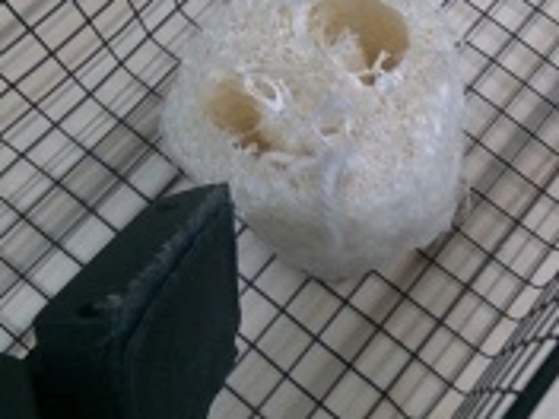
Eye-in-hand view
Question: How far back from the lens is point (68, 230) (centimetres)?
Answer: Maybe 22.0 cm.

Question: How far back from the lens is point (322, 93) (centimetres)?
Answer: Maybe 13.3 cm.

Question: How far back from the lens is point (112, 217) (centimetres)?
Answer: Maybe 21.9 cm.

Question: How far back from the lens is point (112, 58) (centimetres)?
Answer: Maybe 23.3 cm.

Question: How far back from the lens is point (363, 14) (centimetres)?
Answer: Maybe 13.8 cm.

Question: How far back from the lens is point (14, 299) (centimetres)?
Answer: Maybe 21.6 cm.

